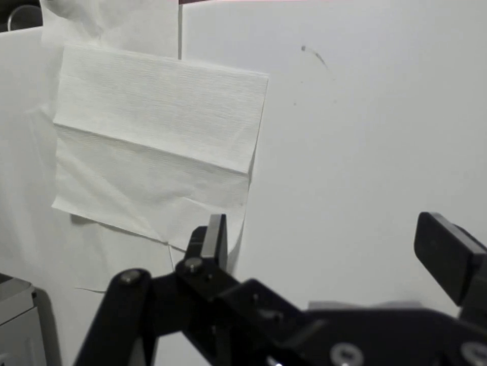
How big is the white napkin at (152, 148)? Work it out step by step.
Physical size ≈ 15.8 cm
Endpoints: (138, 233), (167, 58)
Size in the image = √((167 - 138)² + (233 - 58)²) = 177 px
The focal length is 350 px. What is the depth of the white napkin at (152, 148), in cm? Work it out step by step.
Depth = focal length × physical size / size in the image = 350 × 15.8 / 177 = 31.2 cm
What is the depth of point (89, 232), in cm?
35.7
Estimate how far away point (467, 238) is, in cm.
12.9
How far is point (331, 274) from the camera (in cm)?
25.6
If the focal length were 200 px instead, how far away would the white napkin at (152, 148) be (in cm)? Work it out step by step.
Depth = focal length × physical size / size in the image = 200 × 15.8 / 177 = 17.9 cm
